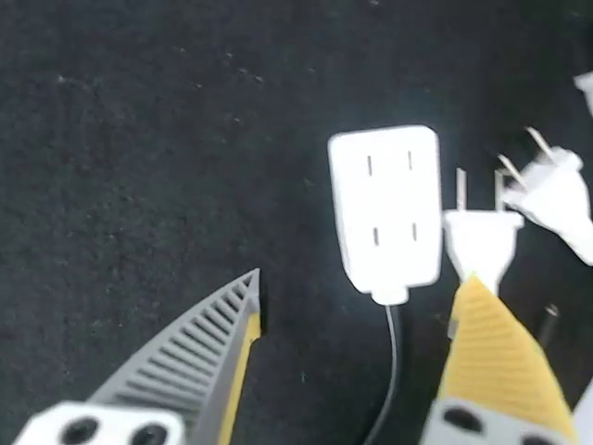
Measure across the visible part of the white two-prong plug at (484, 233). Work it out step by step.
Physical size ≈ 2.4 cm
Edges: (443, 220), (515, 243)
Size in the image = √((515 − 443)² + (243 − 220)²) = 76 px
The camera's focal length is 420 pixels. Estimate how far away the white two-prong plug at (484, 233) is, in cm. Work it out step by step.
Depth = focal length × physical size ÷ size in the image = 420 × 2.4 ÷ 76 = 13.3 cm
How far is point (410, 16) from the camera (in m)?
0.128
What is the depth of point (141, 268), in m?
0.149
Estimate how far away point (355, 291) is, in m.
0.153
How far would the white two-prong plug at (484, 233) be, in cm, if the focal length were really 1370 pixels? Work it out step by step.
Depth = focal length × physical size ÷ size in the image = 1370 × 2.4 ÷ 76 = 43.3 cm
